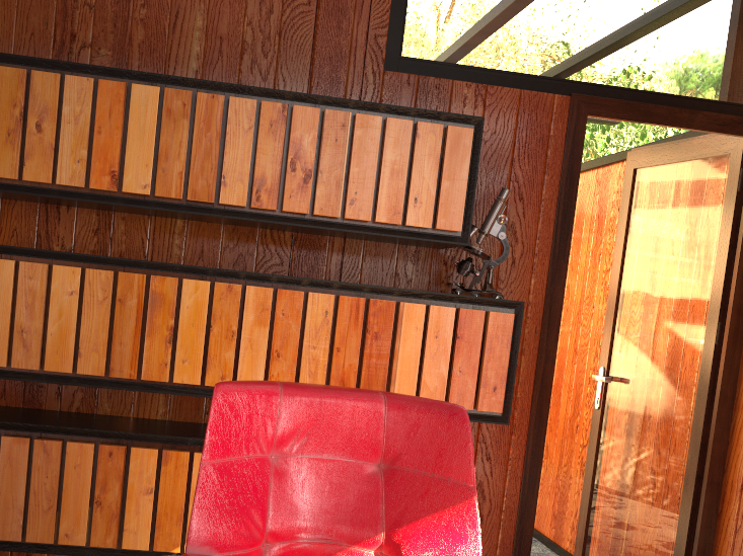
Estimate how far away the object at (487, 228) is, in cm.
286.0
